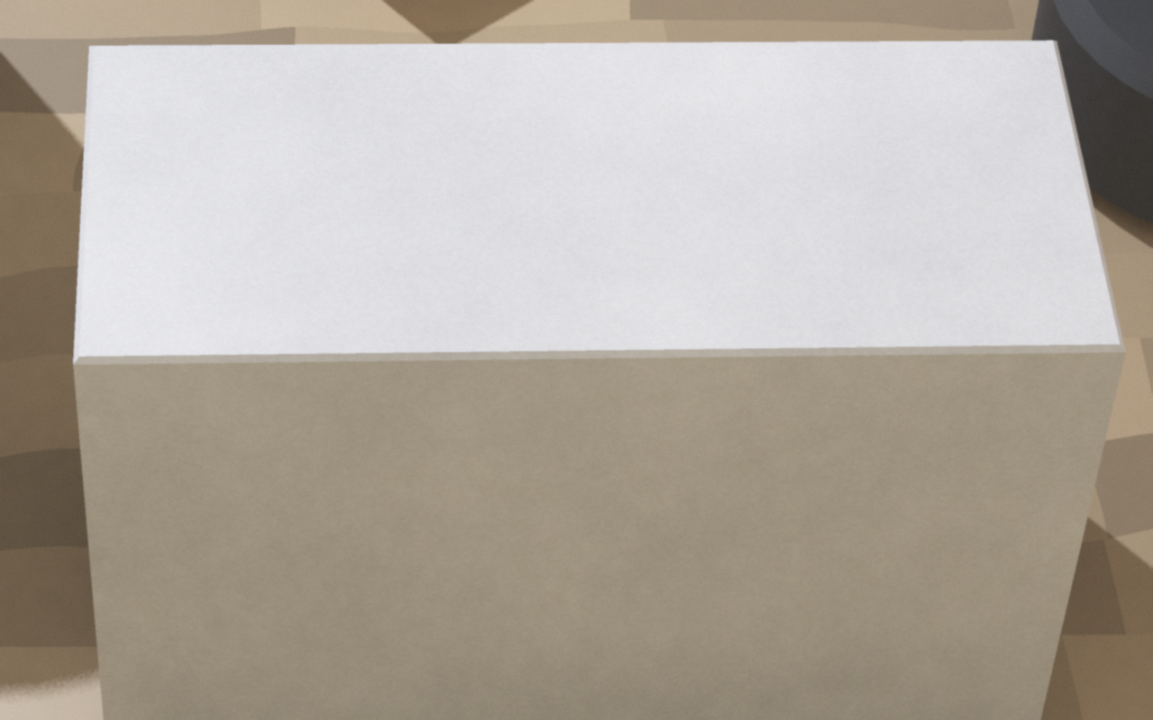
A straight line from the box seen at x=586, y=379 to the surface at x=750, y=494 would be 3 centimeters long.
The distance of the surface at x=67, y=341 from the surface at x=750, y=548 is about 14 centimeters.
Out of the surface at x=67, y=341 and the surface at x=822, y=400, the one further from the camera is the surface at x=67, y=341.
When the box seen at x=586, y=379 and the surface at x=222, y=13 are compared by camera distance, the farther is the surface at x=222, y=13.
